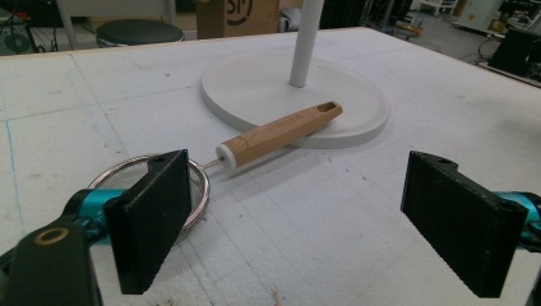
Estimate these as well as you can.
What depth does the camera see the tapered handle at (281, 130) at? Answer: ~0.209 m.
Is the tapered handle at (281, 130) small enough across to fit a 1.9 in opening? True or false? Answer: True.
